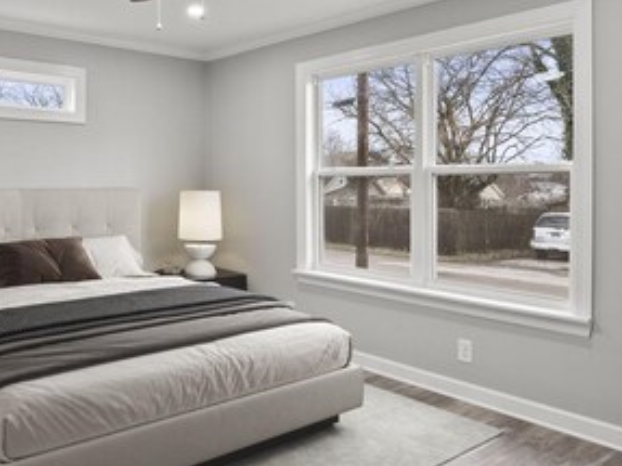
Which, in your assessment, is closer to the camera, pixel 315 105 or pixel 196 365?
pixel 196 365

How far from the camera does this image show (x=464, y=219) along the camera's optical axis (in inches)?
166

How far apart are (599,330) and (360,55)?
2.27m

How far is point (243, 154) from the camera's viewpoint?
537cm

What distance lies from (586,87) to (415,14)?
1.22 m

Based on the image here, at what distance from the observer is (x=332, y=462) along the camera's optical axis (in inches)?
122

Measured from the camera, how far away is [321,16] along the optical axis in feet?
14.8

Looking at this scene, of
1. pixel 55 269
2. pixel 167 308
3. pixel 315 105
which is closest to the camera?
pixel 167 308

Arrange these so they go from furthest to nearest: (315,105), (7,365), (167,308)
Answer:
(315,105), (167,308), (7,365)

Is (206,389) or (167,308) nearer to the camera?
(206,389)

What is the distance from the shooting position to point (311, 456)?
3.16m

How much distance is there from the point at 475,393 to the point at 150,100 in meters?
3.38

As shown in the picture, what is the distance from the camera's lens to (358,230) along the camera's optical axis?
4.80 metres

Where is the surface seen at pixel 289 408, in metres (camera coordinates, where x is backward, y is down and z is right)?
(-3.13, 0.85, -0.13)

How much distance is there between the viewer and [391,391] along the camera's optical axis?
4.18m

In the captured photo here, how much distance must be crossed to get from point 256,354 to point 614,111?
219cm

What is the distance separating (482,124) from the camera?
13.4 feet

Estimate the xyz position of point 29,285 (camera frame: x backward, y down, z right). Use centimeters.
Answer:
(-383, 34, -183)

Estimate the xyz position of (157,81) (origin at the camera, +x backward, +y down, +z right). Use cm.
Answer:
(-527, -133, -136)

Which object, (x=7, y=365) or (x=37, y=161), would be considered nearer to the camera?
(x=7, y=365)

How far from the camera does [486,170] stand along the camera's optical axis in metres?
4.05

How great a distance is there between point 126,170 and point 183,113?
2.55 feet

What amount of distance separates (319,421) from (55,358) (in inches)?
58.3
